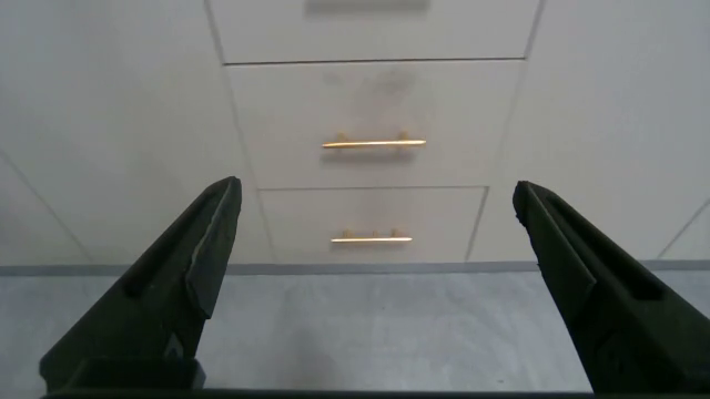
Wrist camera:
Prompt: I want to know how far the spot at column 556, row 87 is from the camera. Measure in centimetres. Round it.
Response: 49 cm

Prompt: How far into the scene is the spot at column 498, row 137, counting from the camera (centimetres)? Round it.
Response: 55 cm

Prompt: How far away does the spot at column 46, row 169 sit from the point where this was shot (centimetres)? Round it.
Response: 58 cm

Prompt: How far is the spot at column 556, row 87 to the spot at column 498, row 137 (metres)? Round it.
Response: 0.10 m

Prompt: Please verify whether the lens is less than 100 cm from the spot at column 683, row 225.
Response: yes

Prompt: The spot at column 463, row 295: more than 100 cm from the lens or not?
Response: no

